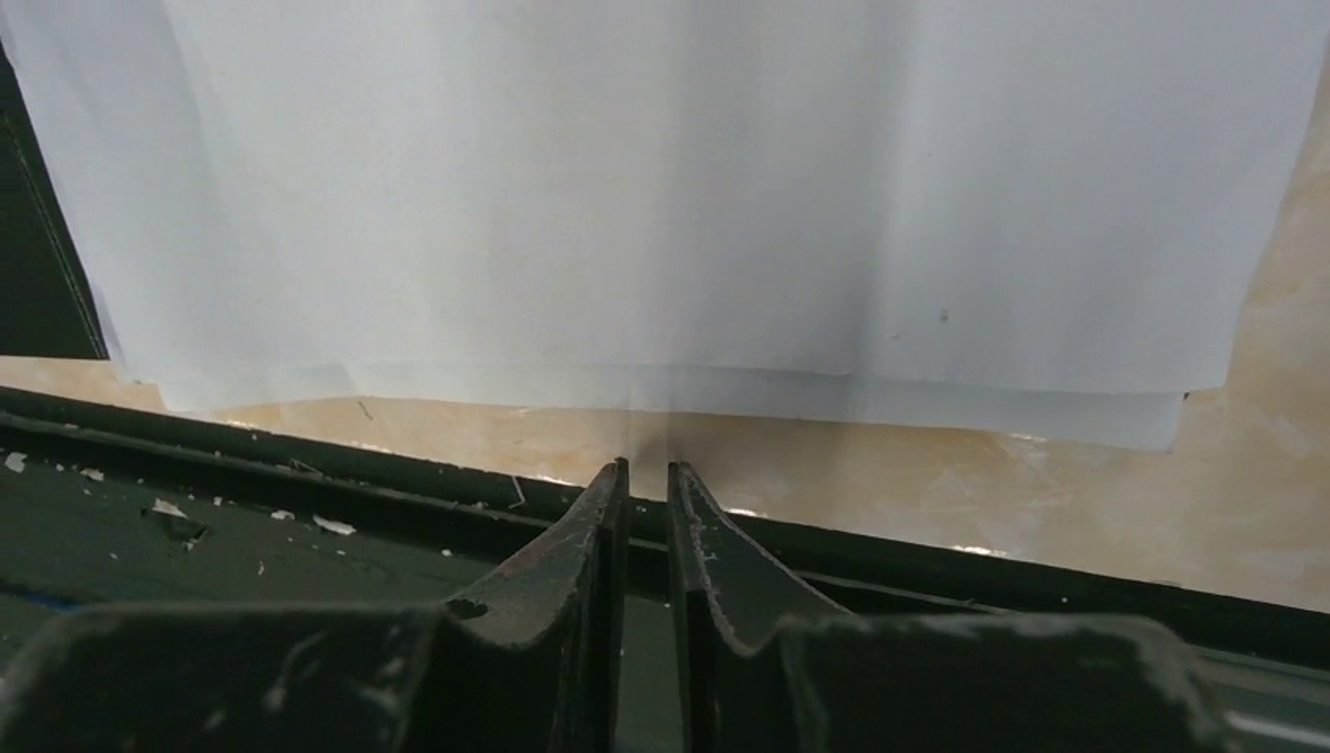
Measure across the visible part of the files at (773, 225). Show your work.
Real size ≈ 24.4 cm
Edge pixels: (69, 225), (1274, 225)
Apparent size = 1274 - 69 = 1205 px
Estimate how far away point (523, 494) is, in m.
0.17
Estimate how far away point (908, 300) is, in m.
0.12
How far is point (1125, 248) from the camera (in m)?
0.11
